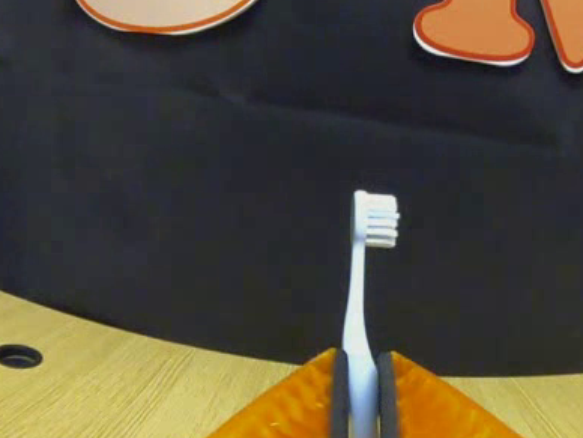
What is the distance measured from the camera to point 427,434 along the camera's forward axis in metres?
0.09

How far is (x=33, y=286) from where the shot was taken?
0.57 m

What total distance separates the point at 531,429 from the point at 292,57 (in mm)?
478

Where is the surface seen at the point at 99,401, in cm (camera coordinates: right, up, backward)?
(-18.0, -19.6, -39.3)

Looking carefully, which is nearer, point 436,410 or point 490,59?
point 436,410

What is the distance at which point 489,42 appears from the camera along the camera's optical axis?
0.41 metres

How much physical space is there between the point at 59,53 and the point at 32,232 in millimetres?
248

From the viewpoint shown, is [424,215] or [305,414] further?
[424,215]

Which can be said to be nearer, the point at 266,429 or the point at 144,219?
the point at 266,429

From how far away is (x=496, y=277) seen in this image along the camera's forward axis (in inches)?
18.84

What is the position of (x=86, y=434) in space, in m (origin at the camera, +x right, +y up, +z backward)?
(-0.173, -0.207, -0.335)

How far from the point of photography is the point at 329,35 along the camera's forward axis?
0.44m

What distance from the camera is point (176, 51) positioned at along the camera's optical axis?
0.47m

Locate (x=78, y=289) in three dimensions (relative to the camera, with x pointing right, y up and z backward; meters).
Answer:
(-0.265, -0.108, -0.556)

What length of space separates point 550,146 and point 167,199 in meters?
0.41

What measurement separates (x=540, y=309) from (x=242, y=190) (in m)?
0.36

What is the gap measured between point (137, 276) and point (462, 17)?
1.560ft

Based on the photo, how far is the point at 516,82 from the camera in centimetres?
42.3

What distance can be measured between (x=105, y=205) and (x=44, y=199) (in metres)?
0.09

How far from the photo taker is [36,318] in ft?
1.77

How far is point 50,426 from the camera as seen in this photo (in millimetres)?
331
